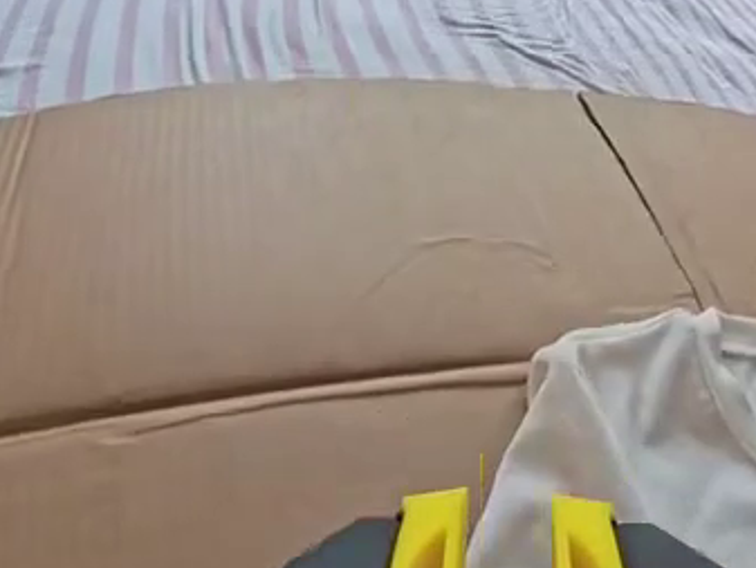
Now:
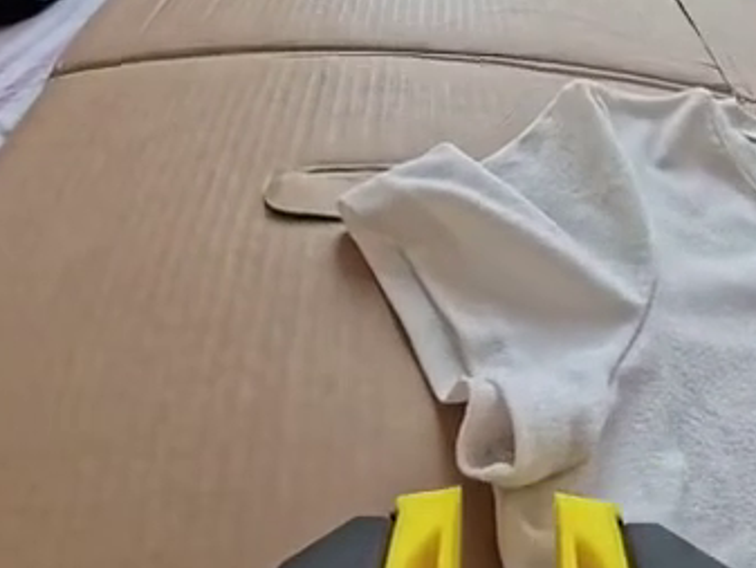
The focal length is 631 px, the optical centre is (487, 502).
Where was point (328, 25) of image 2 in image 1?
[179, 338]
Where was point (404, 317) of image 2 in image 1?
out of view
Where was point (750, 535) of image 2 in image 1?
out of view
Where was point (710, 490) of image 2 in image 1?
out of view
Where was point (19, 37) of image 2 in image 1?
out of view
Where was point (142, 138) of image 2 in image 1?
out of view
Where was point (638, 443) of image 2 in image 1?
out of view
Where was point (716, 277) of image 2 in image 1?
out of view
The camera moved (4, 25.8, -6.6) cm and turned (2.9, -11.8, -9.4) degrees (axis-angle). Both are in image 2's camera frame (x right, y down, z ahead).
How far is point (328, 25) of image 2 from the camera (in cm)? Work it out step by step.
Match in image 1: (179, 338)
Lens distortion: too large to triangulate
Depth by eye ≈ 36.9 cm
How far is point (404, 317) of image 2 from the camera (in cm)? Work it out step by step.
Match in image 1: out of view, so can't triangulate
Depth by eye ≈ 26.0 cm
